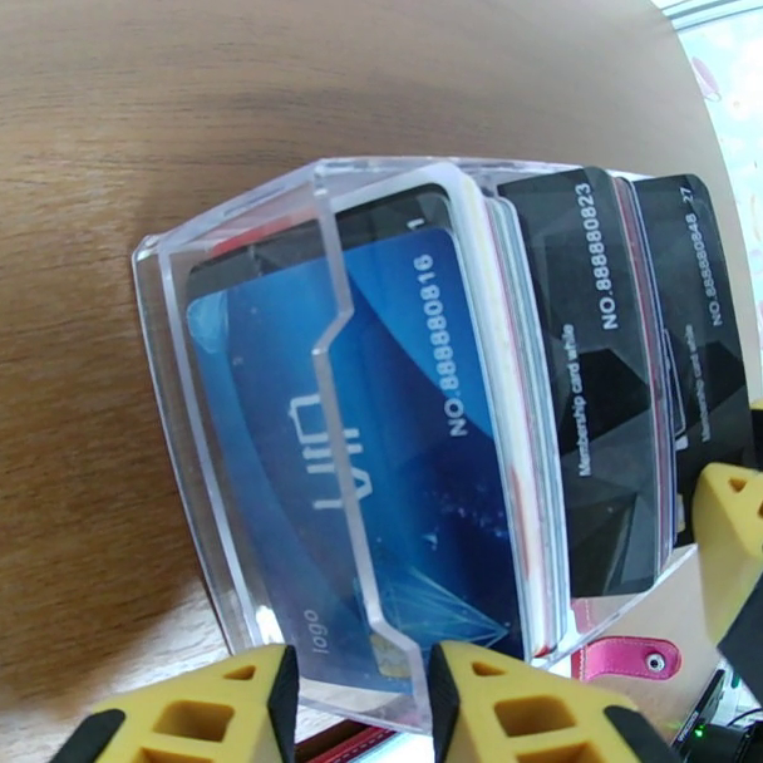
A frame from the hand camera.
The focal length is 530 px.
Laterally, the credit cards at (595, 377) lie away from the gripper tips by 3.5cm right.
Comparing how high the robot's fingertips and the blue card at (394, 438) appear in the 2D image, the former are lower.
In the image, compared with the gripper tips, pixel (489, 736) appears lower.
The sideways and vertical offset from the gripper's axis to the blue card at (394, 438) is 0.1cm right and 4.2cm up.
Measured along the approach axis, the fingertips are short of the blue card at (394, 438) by 1.0cm.
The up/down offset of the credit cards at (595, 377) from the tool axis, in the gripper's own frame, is 4.9cm up.
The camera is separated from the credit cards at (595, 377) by 8.3cm.
